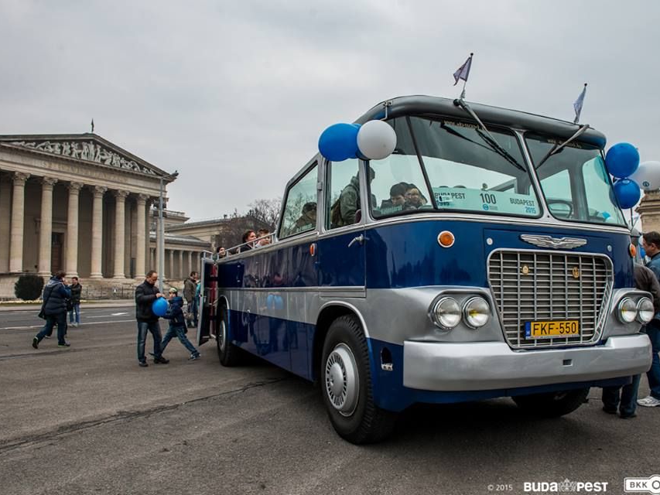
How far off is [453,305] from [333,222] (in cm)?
176

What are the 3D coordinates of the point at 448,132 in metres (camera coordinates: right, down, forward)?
(1.01, -0.98, 4.44)

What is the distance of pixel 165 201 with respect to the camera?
76.8 m

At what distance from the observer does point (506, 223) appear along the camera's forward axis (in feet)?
13.2

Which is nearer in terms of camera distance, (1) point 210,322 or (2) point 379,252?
(2) point 379,252

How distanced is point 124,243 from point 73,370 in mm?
60374

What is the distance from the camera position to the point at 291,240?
6.06m

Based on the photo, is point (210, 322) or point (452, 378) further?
point (210, 322)

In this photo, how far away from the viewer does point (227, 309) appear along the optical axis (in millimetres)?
9038

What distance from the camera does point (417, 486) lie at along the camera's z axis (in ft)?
11.9

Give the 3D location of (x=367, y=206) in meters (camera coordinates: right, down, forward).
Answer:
(0.32, -0.35, 4.46)

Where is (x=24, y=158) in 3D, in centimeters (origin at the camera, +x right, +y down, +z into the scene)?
(-3140, -911, 5488)

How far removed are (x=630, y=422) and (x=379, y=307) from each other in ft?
10.5

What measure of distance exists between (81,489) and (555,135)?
16.1 feet

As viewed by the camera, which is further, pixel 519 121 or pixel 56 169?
pixel 56 169

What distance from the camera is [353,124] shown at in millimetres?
4715

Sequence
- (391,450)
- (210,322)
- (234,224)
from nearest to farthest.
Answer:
1. (391,450)
2. (210,322)
3. (234,224)

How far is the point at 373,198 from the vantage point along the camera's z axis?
14.6ft

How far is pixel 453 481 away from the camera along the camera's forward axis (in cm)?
373

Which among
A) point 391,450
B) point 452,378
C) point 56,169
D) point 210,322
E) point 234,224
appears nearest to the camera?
point 452,378

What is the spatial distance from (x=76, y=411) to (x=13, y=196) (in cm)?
5768

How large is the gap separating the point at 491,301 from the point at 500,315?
0.46ft

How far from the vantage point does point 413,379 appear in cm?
371
